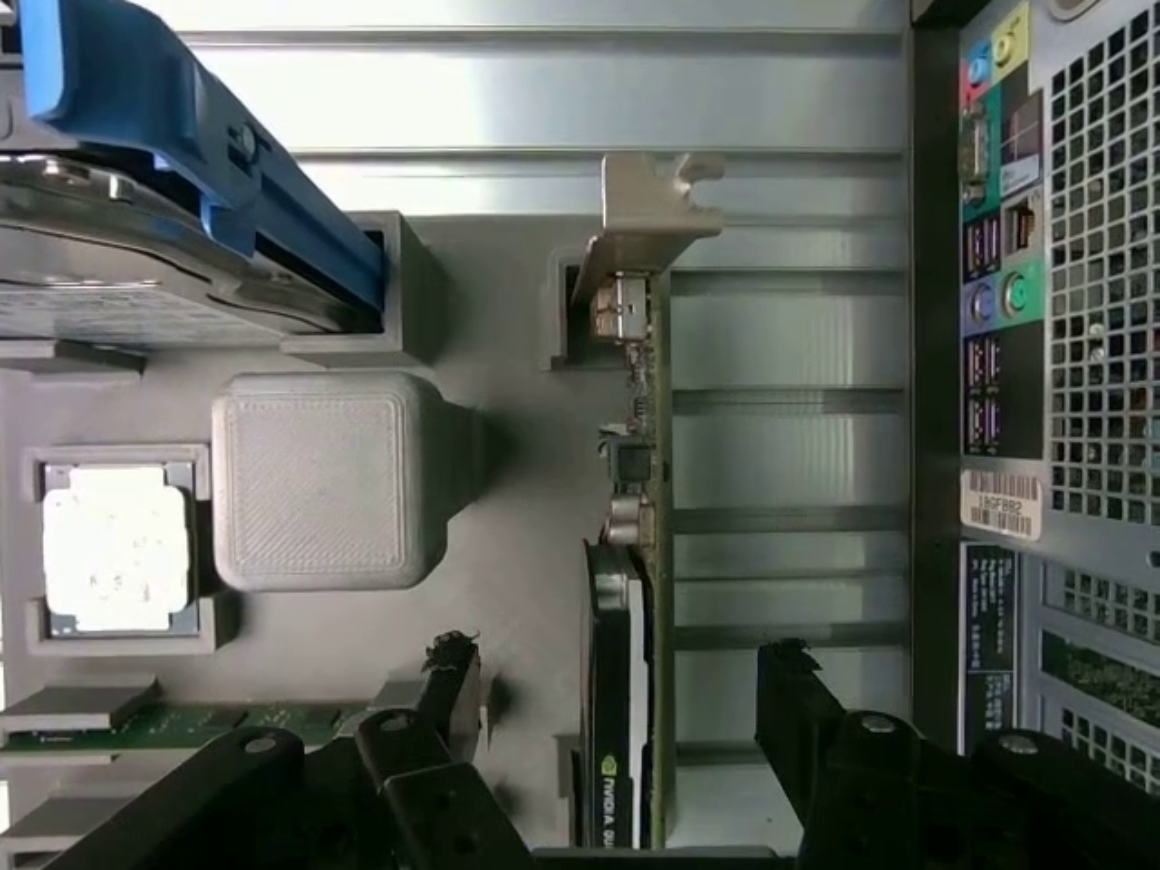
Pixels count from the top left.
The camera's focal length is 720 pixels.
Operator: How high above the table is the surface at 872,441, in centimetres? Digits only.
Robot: 0.0
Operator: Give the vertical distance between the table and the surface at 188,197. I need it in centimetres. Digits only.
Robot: 13.6
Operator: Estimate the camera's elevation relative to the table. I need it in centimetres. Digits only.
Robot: 23.5
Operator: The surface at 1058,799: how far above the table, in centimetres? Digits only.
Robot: 15.5
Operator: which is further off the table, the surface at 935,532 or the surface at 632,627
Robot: surface at 632,627
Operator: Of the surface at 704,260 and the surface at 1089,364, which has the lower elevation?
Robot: surface at 704,260
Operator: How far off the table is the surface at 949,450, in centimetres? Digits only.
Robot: 1.7
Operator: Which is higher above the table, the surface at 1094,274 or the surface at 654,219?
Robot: surface at 654,219
